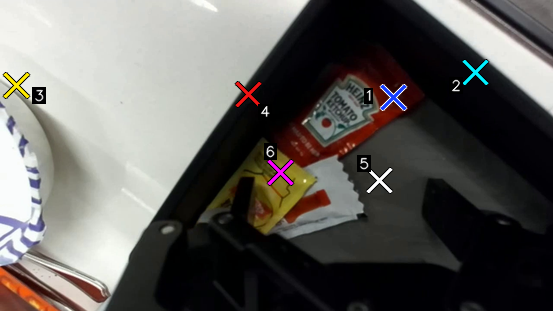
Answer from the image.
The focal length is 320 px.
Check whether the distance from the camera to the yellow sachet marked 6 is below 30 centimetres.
Yep
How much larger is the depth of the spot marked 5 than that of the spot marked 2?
5.7 centimetres
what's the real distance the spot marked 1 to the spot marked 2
4.0 centimetres
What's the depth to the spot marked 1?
14.8 centimetres
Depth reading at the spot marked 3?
20.2 centimetres
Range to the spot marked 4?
11.6 centimetres
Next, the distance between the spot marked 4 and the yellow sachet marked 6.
6.0 centimetres
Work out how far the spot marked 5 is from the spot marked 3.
23.1 centimetres
